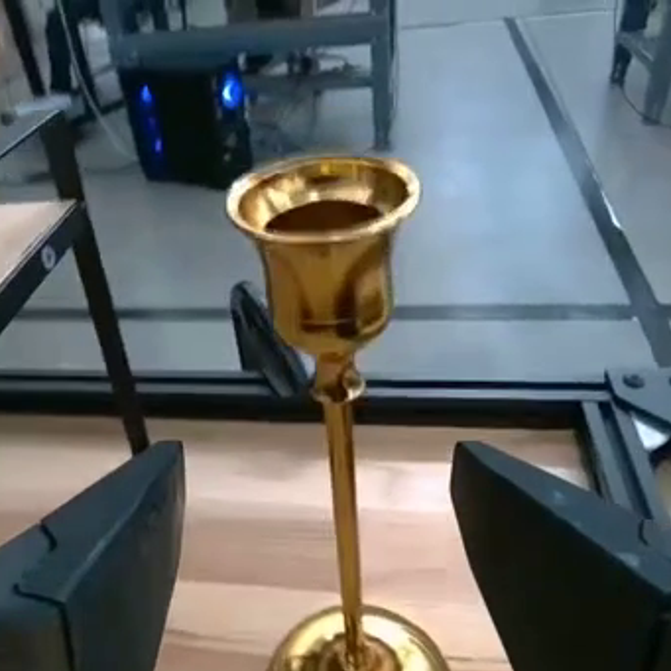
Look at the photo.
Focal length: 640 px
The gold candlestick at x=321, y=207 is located 4.5 centimeters from the end effector's fingertips.
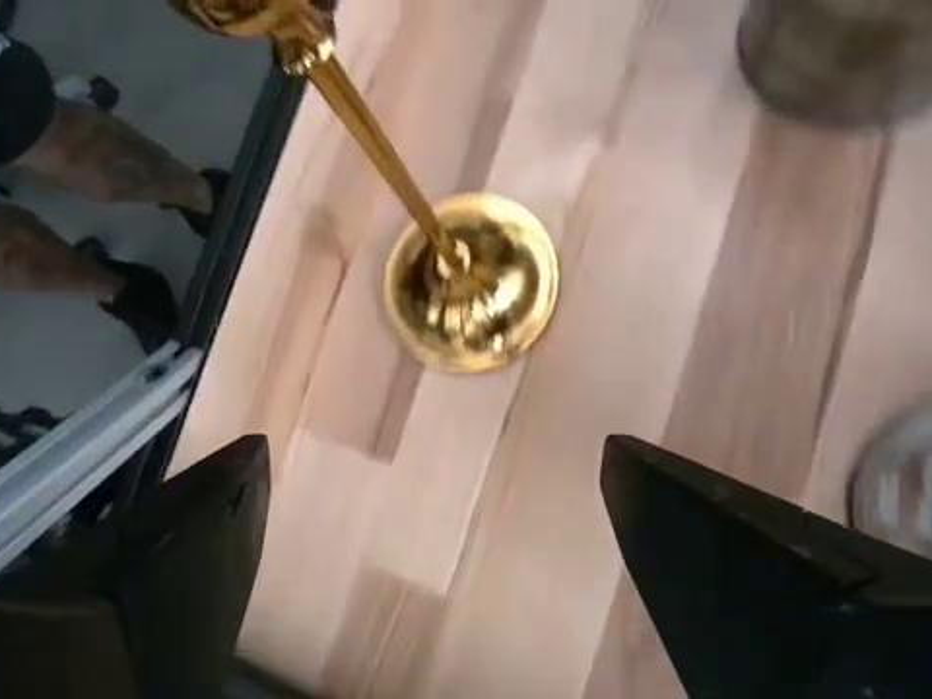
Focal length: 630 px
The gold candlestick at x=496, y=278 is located 14.0 centimeters from the end effector's fingertips.
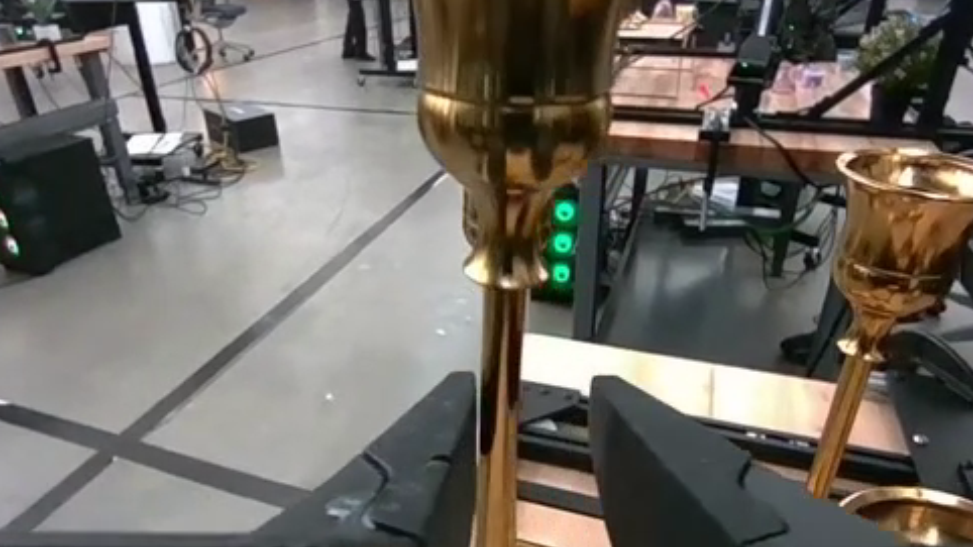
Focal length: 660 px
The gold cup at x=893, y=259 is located 7.8 centimeters from the end effector's fingertips.
